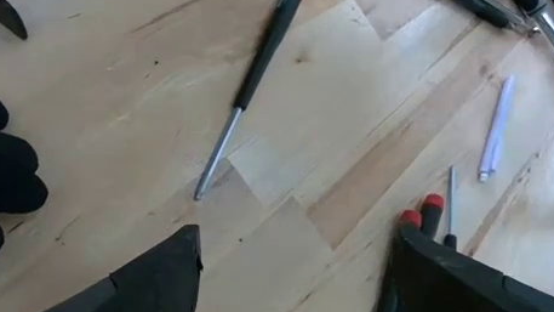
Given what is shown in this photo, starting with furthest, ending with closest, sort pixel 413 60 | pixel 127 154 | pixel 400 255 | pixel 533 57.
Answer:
pixel 533 57 → pixel 413 60 → pixel 127 154 → pixel 400 255

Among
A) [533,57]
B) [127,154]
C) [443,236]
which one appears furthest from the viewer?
[533,57]

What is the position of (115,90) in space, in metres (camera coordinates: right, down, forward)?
(-0.086, -0.035, 0.208)

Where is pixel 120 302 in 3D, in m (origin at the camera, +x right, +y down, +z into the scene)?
(-0.026, 0.024, 0.062)

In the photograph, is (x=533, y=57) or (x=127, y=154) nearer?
(x=127, y=154)

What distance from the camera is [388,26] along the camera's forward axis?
0.34 metres

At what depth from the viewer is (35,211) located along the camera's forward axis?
17.3cm

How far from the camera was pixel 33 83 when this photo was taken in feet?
0.62

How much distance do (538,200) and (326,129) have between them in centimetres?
24.0

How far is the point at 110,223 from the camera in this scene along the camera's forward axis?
0.19 metres

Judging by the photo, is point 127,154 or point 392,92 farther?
point 392,92

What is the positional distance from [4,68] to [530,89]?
0.46 meters

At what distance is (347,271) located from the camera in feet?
0.80

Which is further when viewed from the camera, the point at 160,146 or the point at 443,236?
the point at 443,236

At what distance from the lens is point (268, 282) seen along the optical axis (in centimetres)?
21.7

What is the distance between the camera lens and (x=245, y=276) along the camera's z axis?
0.21 meters

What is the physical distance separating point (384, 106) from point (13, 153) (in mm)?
247

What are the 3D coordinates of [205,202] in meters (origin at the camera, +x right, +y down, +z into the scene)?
(-0.040, 0.025, 0.214)

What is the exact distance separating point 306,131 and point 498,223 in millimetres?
195

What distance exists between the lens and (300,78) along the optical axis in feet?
0.90

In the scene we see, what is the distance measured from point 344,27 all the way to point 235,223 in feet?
0.60

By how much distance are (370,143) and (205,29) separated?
138mm

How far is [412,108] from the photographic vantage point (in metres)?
0.32
